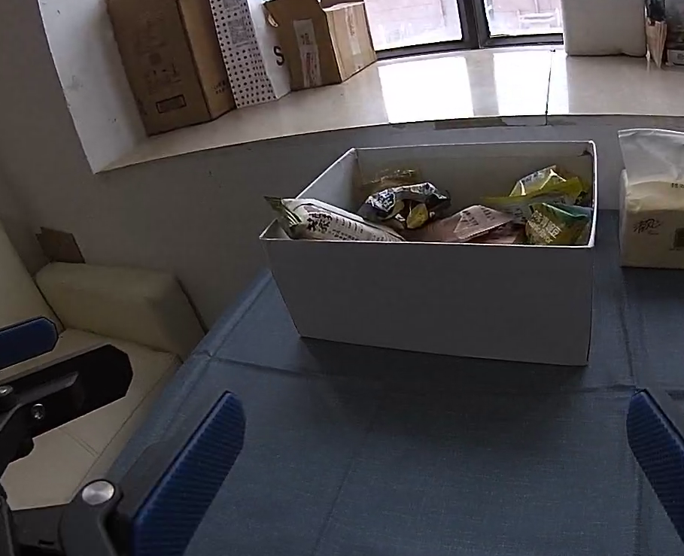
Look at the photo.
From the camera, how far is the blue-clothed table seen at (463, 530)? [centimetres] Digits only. 26.9
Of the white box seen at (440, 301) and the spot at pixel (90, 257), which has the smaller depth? white box seen at (440, 301)
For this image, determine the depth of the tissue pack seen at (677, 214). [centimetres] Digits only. 35.6
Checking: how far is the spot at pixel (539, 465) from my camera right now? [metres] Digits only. 0.289
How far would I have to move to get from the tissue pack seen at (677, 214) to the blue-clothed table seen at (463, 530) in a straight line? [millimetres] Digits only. 347
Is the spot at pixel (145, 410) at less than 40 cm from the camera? No
